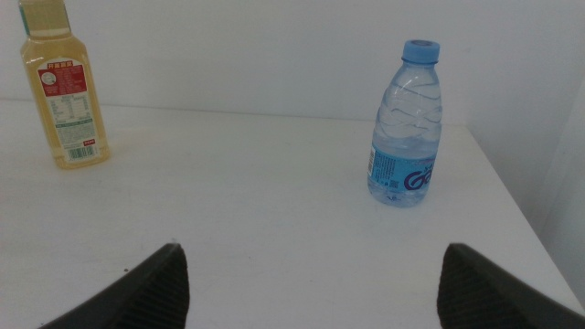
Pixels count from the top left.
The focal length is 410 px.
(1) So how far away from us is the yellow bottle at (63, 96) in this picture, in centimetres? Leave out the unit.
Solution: 43
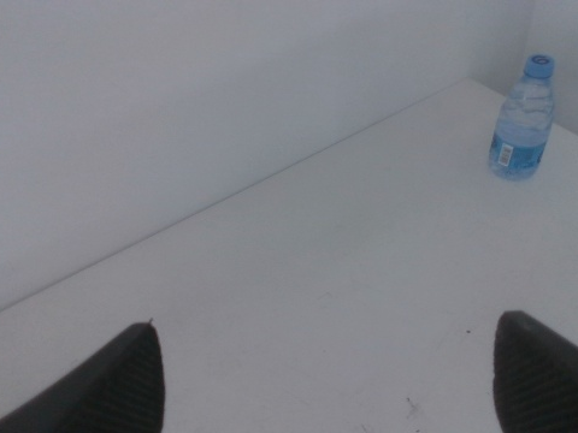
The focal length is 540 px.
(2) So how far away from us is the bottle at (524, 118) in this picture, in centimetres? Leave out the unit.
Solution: 64
